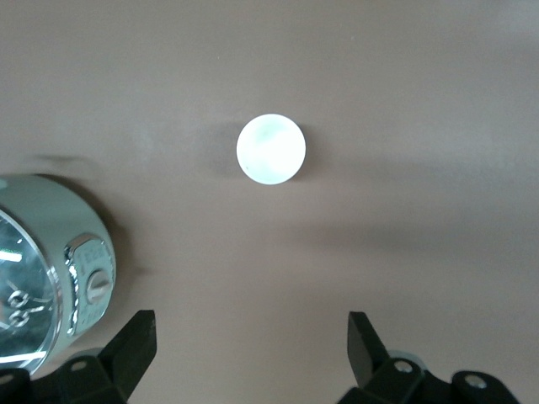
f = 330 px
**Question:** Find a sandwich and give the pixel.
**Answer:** Not found

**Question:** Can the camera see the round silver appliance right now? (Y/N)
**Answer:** Y

